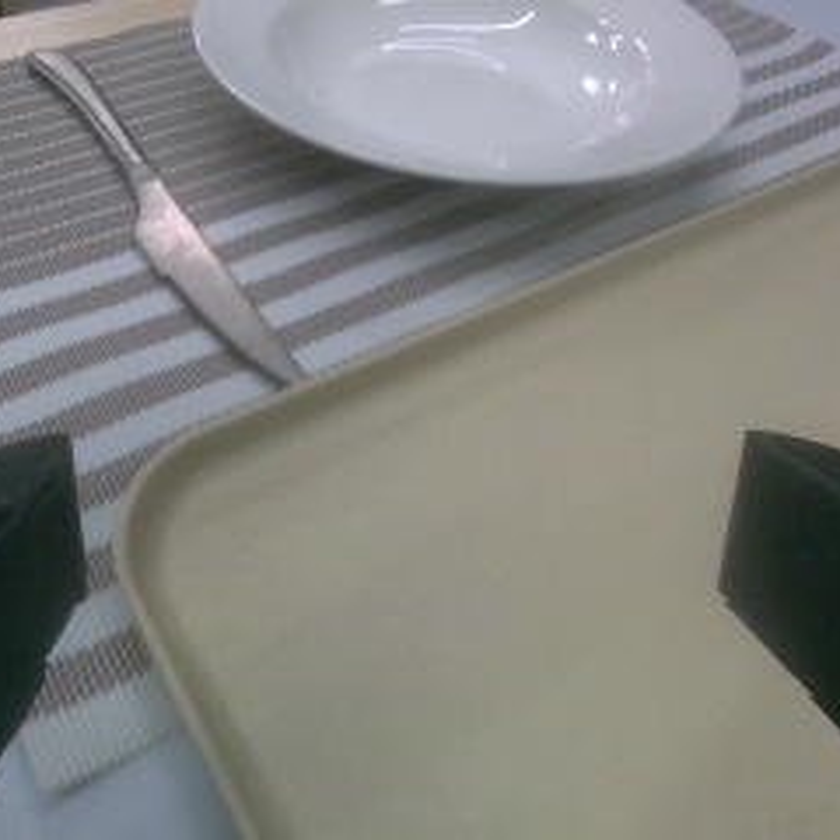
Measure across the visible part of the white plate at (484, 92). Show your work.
Actual span ≈ 18.2 cm
Opposite edges: (232, 92), (736, 92)
Span in the image = 736 - 232 = 504 px
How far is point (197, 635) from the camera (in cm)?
16.9
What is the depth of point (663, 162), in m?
0.24
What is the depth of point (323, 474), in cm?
19.7
